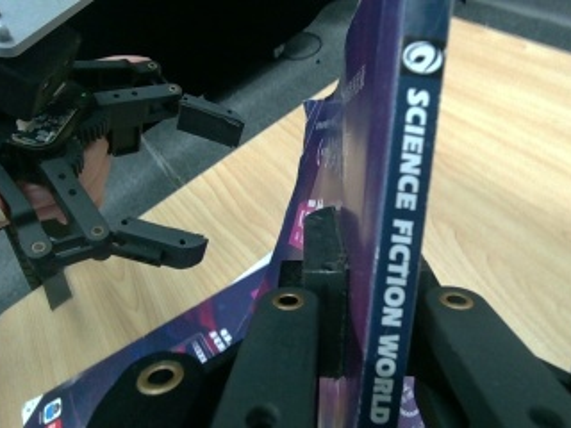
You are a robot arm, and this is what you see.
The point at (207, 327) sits 11 inches from the camera.
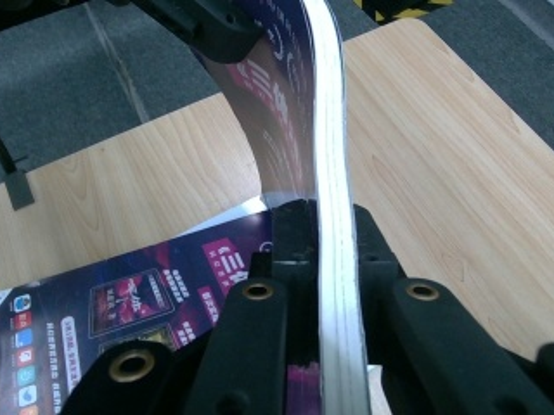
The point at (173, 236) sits 15 inches from the camera.
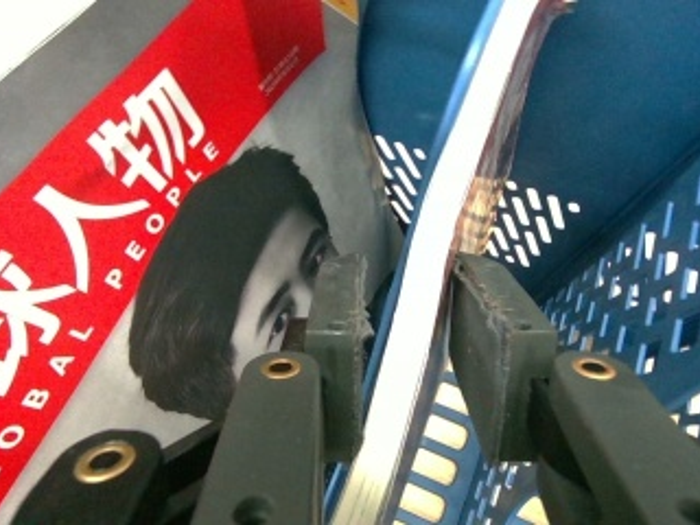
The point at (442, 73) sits 8 inches from the camera.
